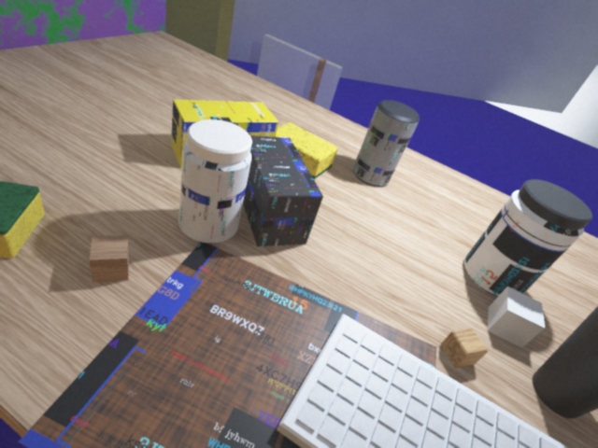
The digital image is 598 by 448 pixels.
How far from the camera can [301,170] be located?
1.492ft

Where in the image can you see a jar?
(526, 237)

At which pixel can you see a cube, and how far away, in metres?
(109,259), 0.346 metres

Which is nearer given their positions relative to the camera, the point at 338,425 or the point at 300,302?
the point at 338,425

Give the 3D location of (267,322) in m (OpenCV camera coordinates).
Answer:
(-0.031, 0.096, 0.373)

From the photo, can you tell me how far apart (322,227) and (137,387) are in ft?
0.954

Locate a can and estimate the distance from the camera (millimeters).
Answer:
(385,142), 569 millimeters

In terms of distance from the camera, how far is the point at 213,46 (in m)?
2.461

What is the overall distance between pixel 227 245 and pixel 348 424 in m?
0.226

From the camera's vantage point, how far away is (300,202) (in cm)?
42.1

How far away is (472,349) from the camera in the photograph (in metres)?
0.376

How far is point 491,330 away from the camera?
43.7cm

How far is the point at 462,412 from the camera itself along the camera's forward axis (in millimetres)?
333

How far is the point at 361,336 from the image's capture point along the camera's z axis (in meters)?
0.370

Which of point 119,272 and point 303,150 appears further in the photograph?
point 303,150

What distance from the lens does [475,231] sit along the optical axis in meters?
0.596

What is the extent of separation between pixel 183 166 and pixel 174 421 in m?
0.228

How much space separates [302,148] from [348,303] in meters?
0.263

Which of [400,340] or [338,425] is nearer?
[338,425]

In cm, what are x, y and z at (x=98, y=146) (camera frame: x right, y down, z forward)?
(-27.4, -10.7, 52.0)
